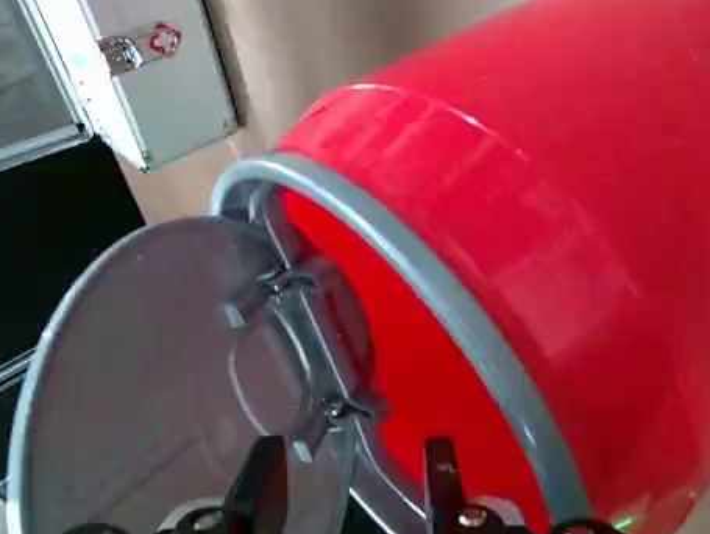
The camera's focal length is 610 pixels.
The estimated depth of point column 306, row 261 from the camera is 225 mm.
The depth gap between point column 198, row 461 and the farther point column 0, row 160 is 552 mm.
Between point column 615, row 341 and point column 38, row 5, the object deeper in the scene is point column 38, row 5.
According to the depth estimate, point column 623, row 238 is 134 mm from the camera.
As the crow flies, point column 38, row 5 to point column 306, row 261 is 620 mm.
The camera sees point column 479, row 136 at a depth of 143 mm.
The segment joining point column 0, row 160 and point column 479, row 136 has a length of 757 mm.
